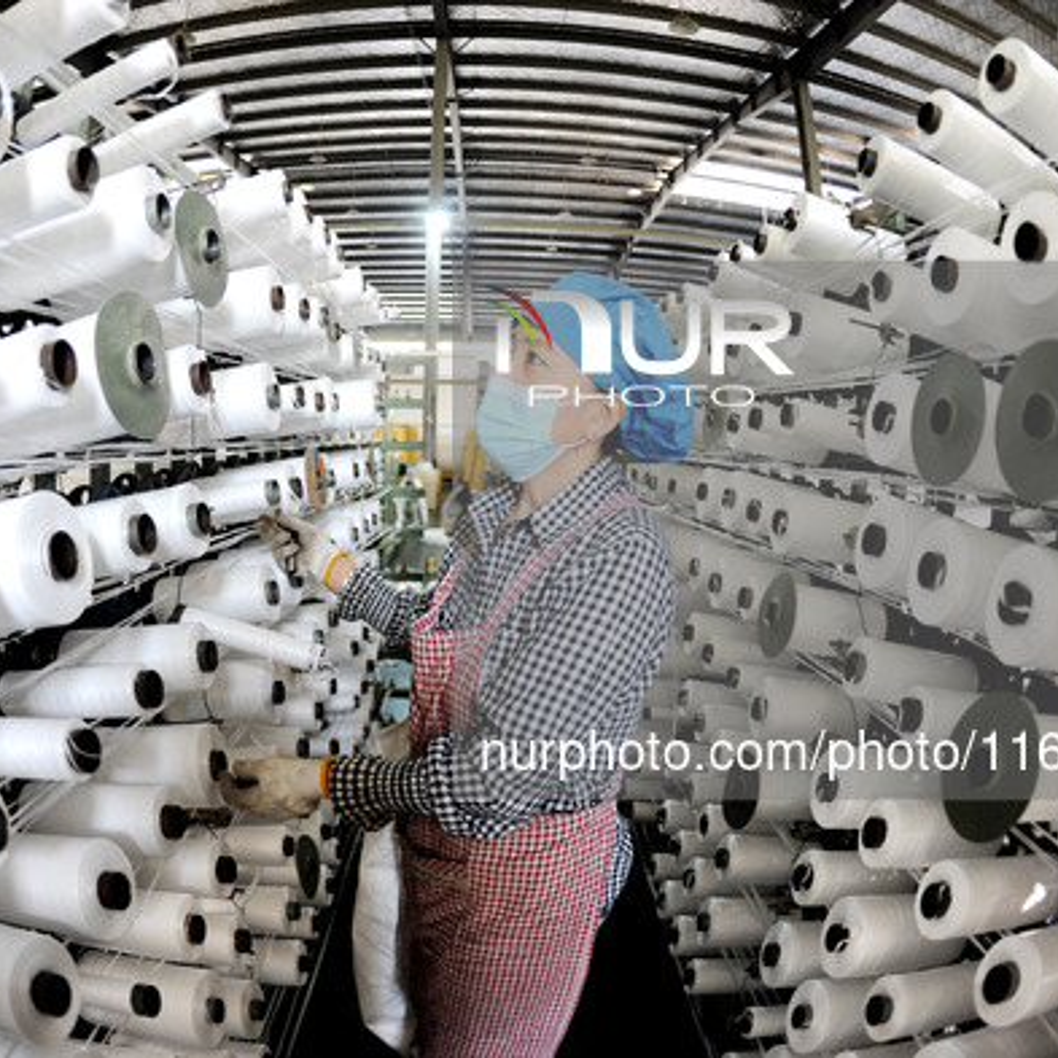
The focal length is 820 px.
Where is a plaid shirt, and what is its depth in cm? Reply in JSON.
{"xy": [529, 663], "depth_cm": 86.1}
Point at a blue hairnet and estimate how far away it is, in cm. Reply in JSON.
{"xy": [650, 345], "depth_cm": 96.6}
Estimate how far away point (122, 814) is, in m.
0.767
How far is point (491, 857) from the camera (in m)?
0.958
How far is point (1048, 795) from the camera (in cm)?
76.5
